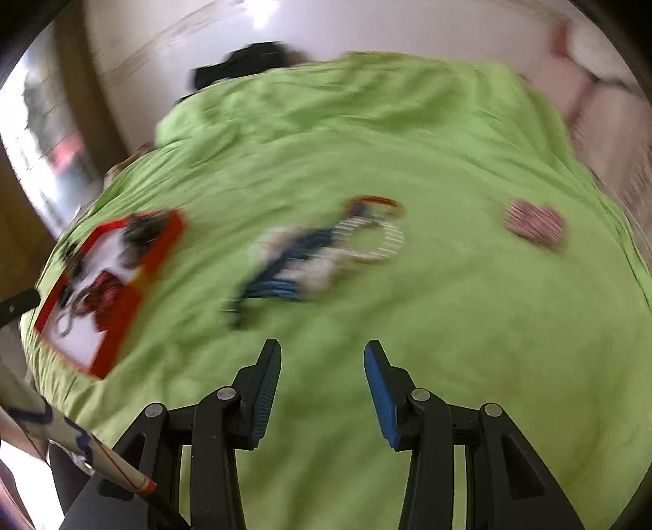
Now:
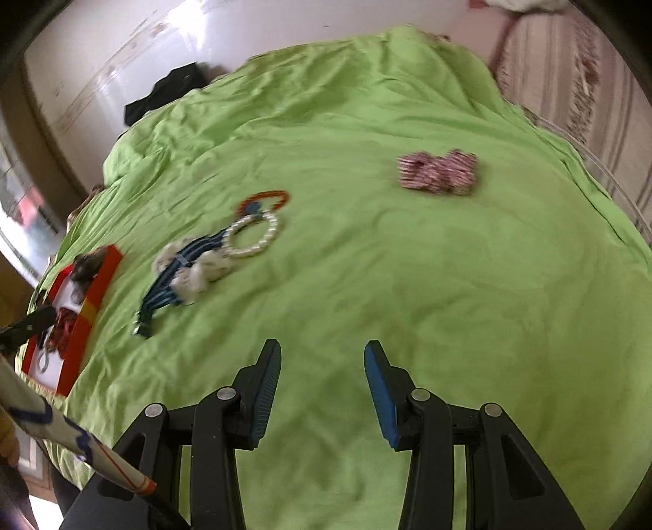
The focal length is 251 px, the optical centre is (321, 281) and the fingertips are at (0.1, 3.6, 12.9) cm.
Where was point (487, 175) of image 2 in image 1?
[567, 233]
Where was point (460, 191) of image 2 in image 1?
[551, 244]
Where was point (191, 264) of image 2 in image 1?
[307, 257]
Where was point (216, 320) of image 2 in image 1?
[345, 326]
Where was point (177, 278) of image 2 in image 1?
[299, 271]
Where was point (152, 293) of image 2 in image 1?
[258, 281]
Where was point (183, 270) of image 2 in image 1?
[302, 263]
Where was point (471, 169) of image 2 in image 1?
[559, 226]
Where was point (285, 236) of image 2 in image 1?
[409, 250]
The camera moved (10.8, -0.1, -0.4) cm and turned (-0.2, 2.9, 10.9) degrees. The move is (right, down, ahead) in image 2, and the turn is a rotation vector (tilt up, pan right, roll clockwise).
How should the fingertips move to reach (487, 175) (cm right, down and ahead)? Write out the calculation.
Same point in image 1: (567, 233)
Lens distortion: too large to triangulate
Depth by eye ≈ 22.6 cm
Right of the camera ≈ 19.4 cm
Down from the camera ≈ -12.3 cm
From the fingertips = (right, down, depth) − fingertips = (19.4, -12.3, 22.6) − (0.1, 3.6, 12.9) = (19.3, -15.9, 9.7) cm
Between the fingers? no
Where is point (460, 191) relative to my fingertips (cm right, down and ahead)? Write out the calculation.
Same point in image 1: (551, 244)
Lens distortion: too large to triangulate
Depth by eye ≈ 21.8 cm
Right of the camera ≈ 14.4 cm
Down from the camera ≈ -9.2 cm
From the fingertips = (right, down, depth) − fingertips = (14.4, -9.2, 21.8) − (0.1, 3.6, 12.9) = (14.3, -12.8, 8.9) cm
Between the fingers? no
